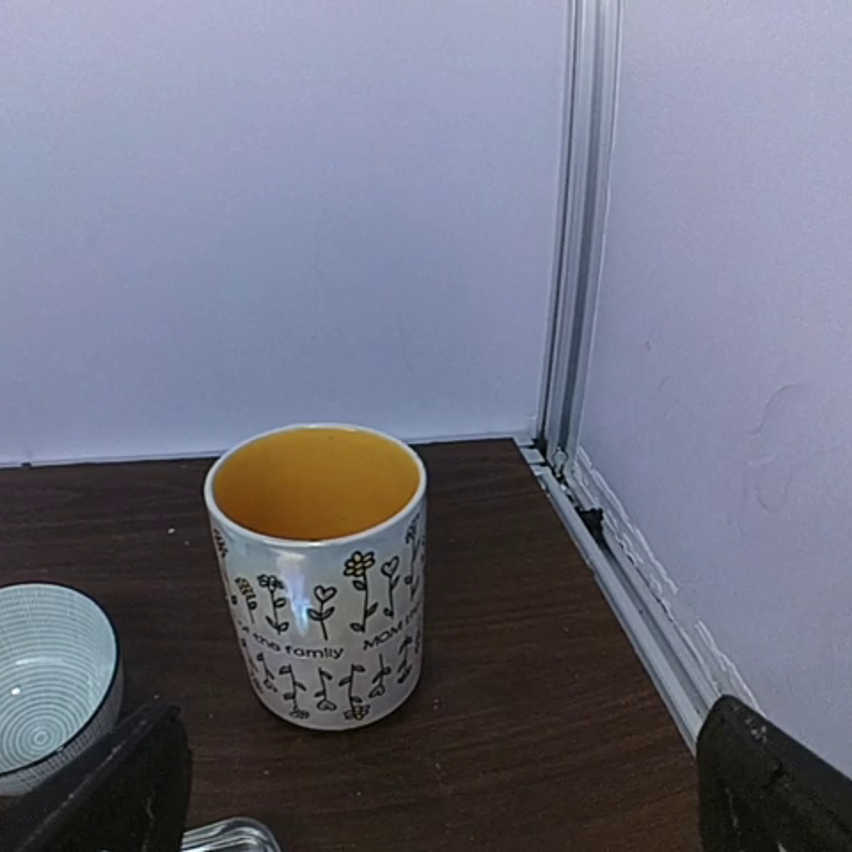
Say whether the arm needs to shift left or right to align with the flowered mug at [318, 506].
Left
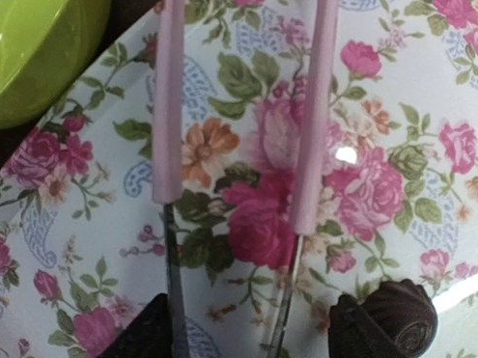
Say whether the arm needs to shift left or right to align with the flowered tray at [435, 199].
Right
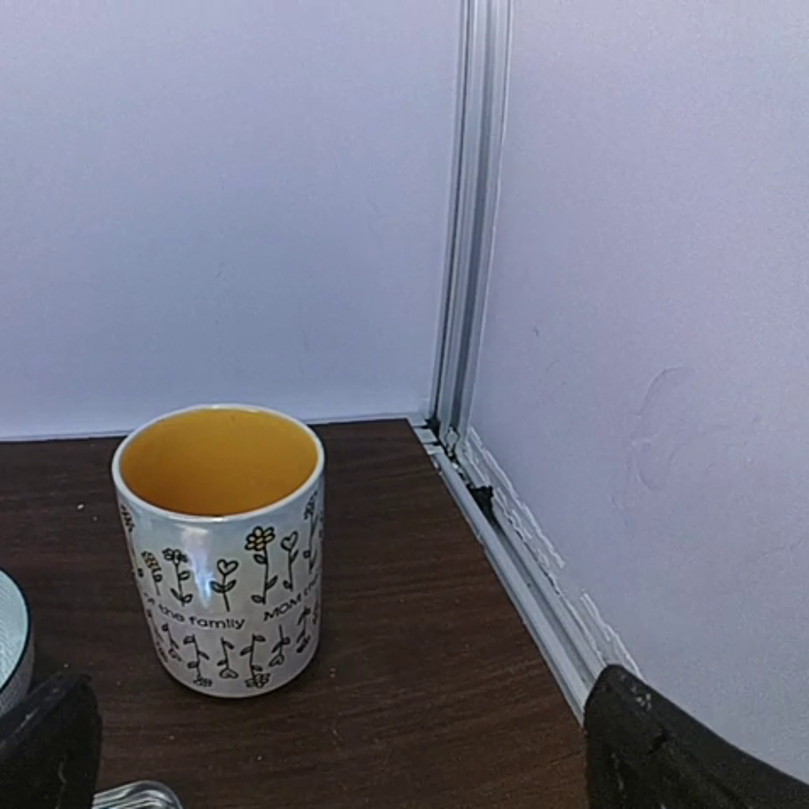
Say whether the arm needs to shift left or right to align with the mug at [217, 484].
Left
